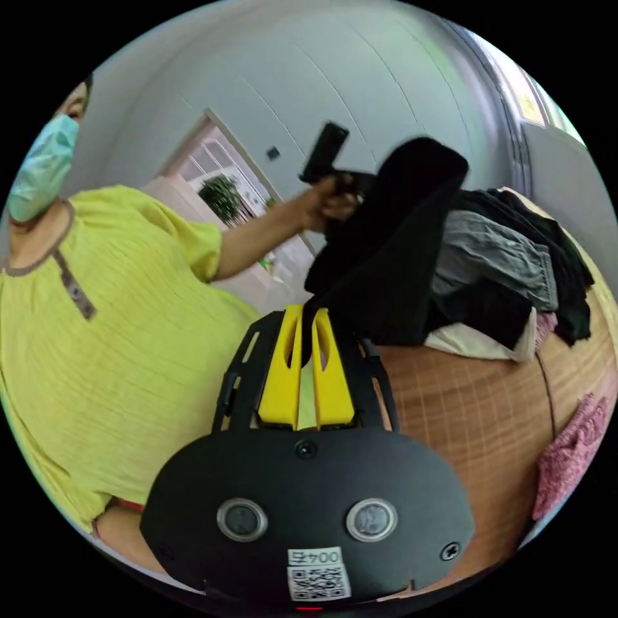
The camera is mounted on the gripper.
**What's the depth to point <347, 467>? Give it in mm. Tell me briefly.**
It's about 40 millimeters away.

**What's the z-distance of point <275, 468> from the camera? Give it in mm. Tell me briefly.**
Its depth is about 39 millimeters.

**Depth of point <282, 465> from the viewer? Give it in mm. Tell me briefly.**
Point <282, 465> sits about 40 millimeters away.

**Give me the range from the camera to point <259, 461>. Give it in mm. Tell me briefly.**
It's roughly 41 millimeters from the lens.

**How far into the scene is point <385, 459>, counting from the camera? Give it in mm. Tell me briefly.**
About 40 millimeters from the camera.

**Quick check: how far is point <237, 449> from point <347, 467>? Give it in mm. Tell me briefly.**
My estimate is 33 millimeters.

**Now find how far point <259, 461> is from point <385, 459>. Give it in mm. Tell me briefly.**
I get 37 millimeters.

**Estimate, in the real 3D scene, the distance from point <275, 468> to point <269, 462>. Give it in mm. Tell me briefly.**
About 3 millimeters apart.

